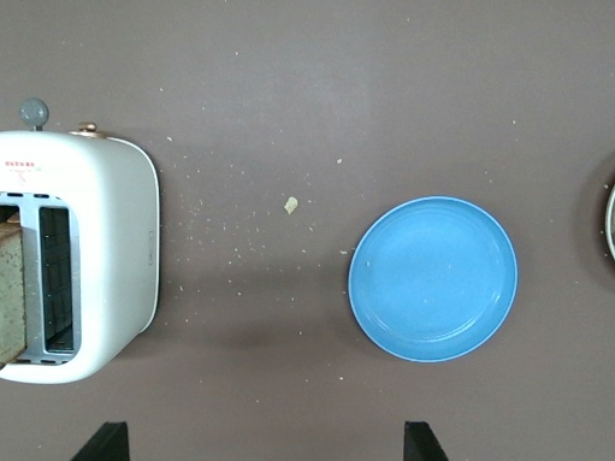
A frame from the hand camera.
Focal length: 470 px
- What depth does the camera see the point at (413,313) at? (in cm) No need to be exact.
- Approximately 57 cm.
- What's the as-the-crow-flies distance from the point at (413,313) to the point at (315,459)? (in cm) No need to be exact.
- Approximately 23 cm.
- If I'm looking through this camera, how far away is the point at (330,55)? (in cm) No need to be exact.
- Approximately 53 cm.
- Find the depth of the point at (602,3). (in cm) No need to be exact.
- Approximately 53 cm.
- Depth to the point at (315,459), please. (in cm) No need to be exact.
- Approximately 59 cm.
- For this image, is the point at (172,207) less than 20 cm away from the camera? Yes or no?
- No.
